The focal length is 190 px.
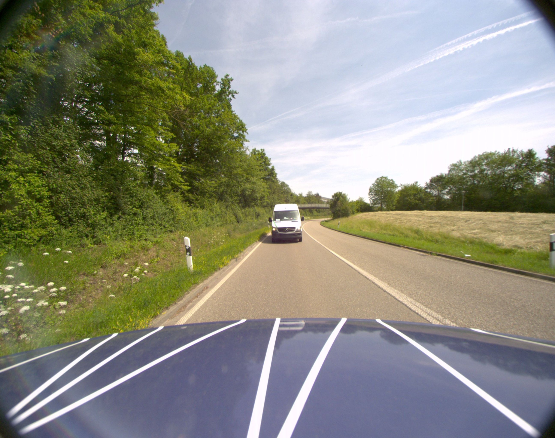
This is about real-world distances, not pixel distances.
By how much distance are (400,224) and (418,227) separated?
3.25 m

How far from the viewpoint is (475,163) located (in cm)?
3848

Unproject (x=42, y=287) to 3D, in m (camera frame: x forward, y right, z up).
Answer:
(3.76, -4.56, -1.29)

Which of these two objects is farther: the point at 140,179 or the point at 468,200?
the point at 468,200

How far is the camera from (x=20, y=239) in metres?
4.28

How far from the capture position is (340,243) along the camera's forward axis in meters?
11.9

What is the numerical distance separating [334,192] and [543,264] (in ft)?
187

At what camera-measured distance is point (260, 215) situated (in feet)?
107

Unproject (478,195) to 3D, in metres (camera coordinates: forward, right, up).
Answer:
(36.38, 37.23, 4.87)

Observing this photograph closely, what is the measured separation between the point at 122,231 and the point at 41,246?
2081mm

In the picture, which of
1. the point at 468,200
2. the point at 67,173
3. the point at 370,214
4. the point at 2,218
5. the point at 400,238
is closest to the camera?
the point at 2,218

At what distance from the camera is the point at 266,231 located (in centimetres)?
1837

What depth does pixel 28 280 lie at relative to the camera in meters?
3.77

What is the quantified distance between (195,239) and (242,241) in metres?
2.56

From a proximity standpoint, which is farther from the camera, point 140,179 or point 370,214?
point 370,214

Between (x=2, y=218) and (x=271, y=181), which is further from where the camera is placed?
(x=271, y=181)

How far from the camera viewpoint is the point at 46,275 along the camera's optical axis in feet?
13.5

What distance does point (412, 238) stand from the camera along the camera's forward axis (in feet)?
41.3

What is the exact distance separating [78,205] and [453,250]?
13.5m

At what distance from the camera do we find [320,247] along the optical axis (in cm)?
1054

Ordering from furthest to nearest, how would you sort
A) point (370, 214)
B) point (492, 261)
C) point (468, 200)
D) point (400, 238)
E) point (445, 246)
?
point (468, 200)
point (370, 214)
point (400, 238)
point (445, 246)
point (492, 261)

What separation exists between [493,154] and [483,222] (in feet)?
120

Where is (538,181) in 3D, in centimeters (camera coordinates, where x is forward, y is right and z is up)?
(2915, 3882, 587)
